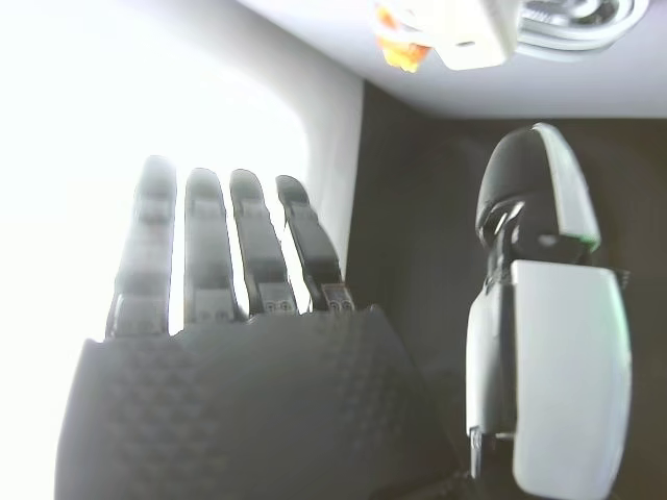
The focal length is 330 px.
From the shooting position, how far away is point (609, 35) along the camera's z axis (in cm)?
22.6

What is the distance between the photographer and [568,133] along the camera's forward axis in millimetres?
537

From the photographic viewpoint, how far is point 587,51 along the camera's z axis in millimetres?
240
